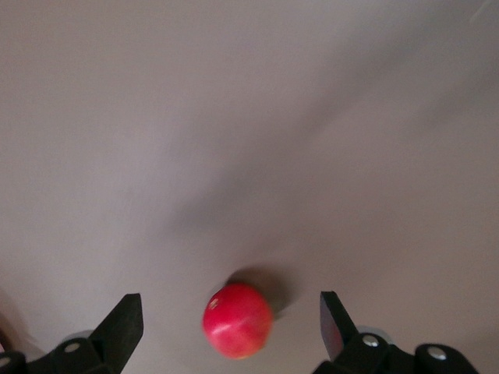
To be level with the red fruit, the gripper must still advance 13.7 cm.
To be aimed dead at the red fruit, I should move in my camera view down.
